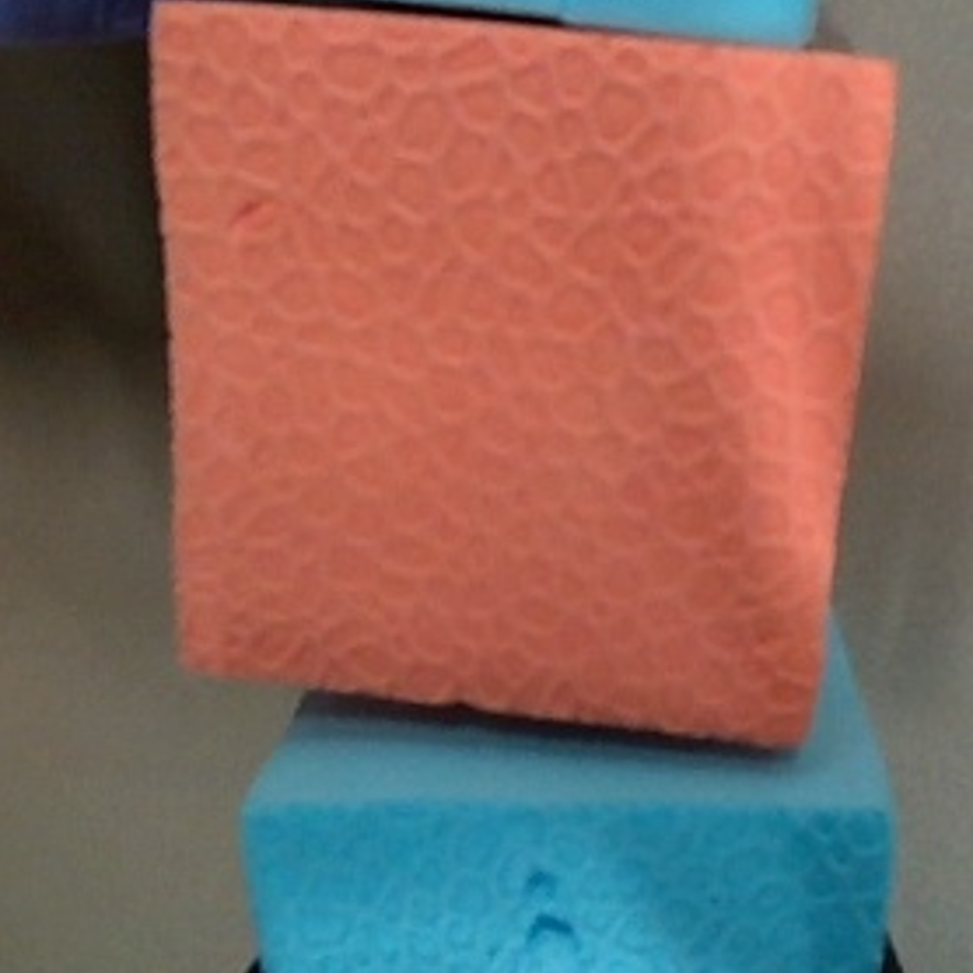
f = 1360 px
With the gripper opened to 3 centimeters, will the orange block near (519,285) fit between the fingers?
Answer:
No
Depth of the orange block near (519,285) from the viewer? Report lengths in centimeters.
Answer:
10.9 centimeters
